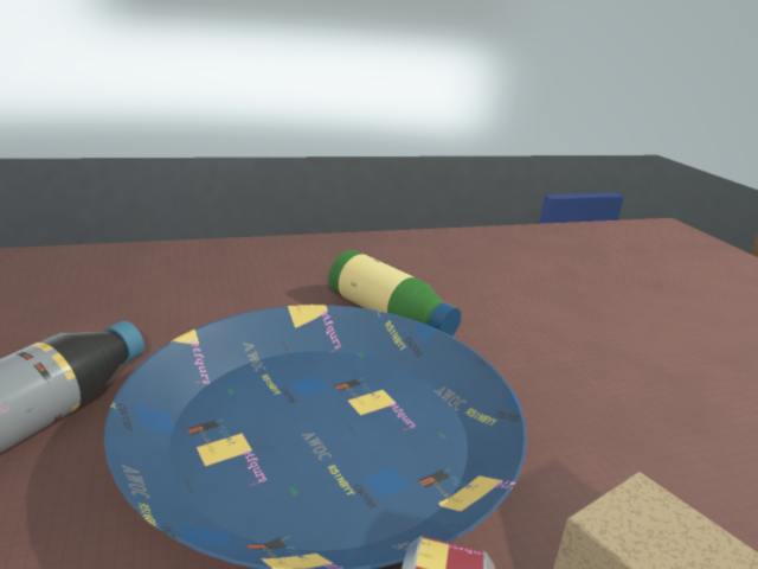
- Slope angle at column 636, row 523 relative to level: 0 deg
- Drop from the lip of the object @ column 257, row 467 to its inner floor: 2.6 cm
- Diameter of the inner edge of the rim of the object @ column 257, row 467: 26.2 cm
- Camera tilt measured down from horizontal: 25 deg
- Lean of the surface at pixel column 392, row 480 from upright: 90 deg
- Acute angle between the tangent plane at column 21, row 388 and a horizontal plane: 47 deg
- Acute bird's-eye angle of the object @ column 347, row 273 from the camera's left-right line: 45 deg
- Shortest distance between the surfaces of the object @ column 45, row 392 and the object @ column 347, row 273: 19.3 cm
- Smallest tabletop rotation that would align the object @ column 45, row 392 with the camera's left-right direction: 61 deg
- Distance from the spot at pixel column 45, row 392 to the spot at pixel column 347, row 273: 27.6 cm
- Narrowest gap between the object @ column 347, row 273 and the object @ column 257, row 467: 1.7 cm
